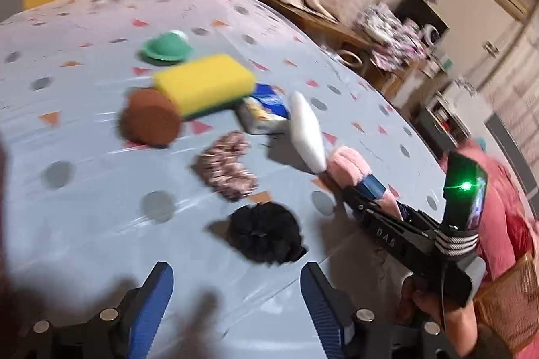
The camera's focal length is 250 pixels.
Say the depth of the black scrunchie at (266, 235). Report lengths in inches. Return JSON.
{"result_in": 7.4}
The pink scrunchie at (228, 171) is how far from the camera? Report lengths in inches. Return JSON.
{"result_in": 8.7}
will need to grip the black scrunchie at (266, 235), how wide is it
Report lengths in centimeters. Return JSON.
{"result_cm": 6.0}
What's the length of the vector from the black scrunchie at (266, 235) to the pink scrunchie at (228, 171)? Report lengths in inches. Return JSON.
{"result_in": 2.8}
